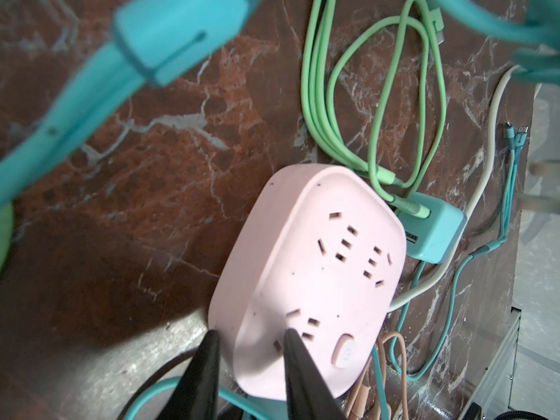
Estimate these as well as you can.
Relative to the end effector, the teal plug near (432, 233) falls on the right.
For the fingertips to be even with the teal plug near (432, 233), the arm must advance 0.070 m.
